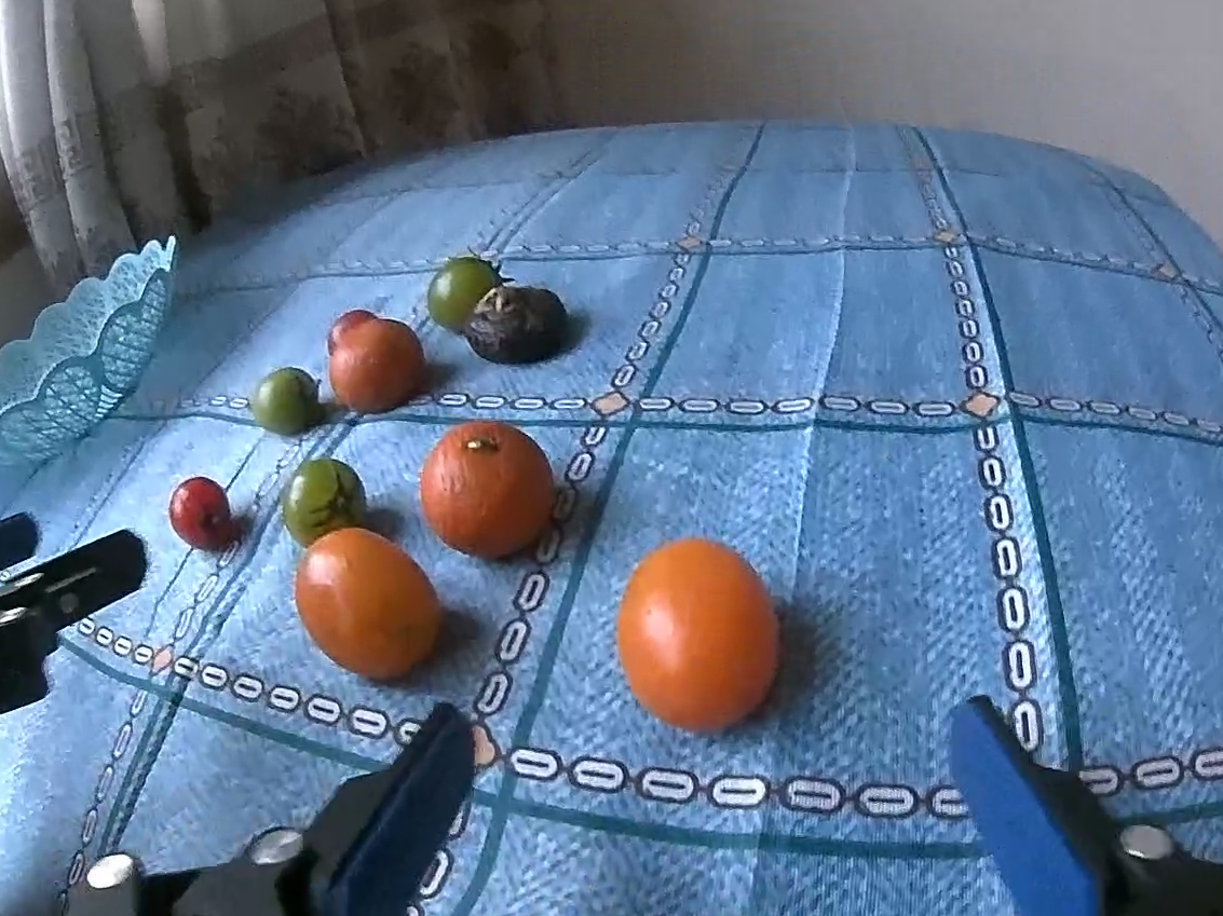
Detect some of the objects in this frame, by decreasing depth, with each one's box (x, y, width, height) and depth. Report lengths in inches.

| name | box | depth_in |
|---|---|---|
| green round fruit | [427, 256, 76, 75] | 10.1 |
| green round fruit | [250, 368, 73, 68] | 8.8 |
| orange oval fruit | [328, 318, 97, 95] | 8.8 |
| small red tomato | [169, 477, 70, 74] | 7.2 |
| green round fruit | [283, 459, 84, 88] | 6.9 |
| orange oval fruit | [420, 422, 135, 138] | 6.6 |
| orange oval fruit | [294, 528, 149, 154] | 5.6 |
| orange oval fruit | [616, 538, 163, 195] | 5.1 |

